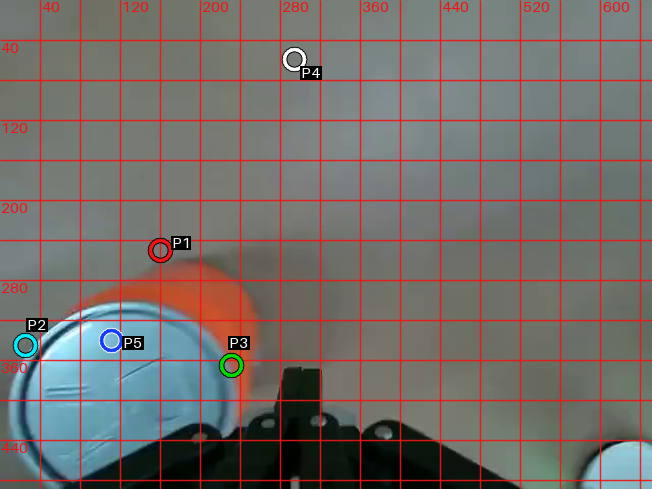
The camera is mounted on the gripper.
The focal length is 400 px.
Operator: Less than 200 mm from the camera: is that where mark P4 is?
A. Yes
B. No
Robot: B
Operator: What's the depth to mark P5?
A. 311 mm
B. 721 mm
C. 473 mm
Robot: A
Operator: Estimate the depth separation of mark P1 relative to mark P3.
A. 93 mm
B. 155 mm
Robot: B
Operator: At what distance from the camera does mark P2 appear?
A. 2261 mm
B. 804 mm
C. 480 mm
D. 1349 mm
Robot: C
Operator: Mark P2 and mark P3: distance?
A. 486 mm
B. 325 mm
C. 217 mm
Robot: B
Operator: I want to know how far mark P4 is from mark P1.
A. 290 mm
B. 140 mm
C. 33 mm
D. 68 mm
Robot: A
